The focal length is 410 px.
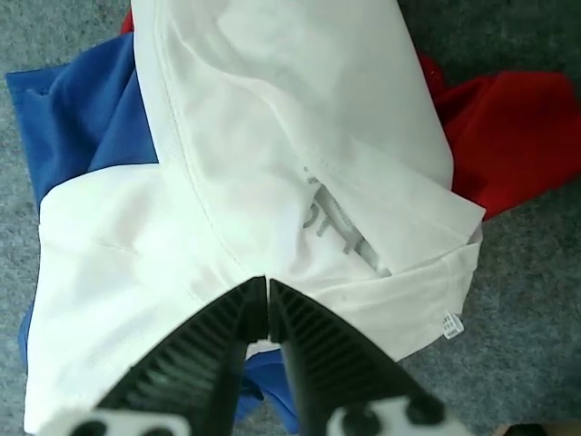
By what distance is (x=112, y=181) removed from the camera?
197 millimetres

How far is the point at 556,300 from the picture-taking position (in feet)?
0.72

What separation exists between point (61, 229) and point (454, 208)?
0.603 ft

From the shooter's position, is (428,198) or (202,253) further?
(202,253)

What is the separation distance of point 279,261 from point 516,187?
0.11 metres

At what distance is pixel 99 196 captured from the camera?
0.649 feet

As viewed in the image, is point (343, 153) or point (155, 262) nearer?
point (343, 153)

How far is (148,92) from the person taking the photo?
0.611 ft

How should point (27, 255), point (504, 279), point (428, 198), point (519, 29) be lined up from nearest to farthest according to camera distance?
point (428, 198), point (519, 29), point (504, 279), point (27, 255)

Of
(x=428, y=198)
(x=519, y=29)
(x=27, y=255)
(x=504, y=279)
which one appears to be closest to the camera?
(x=428, y=198)

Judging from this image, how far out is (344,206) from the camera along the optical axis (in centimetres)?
17.5

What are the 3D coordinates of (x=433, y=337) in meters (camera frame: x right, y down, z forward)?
(0.077, 0.063, 0.220)

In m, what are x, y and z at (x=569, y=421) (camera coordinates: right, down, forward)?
(0.159, 0.114, 0.229)

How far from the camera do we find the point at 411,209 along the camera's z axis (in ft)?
0.56

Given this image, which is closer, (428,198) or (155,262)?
(428,198)

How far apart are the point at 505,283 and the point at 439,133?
4.03 inches

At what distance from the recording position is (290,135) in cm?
17.8

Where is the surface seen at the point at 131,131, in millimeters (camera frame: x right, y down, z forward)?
(-76, -42, 197)

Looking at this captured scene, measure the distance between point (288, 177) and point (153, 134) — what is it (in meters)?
0.07

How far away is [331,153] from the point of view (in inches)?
6.84

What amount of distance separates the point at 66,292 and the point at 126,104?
0.320 ft

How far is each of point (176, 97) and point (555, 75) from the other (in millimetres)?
170

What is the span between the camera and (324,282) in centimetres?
18.0
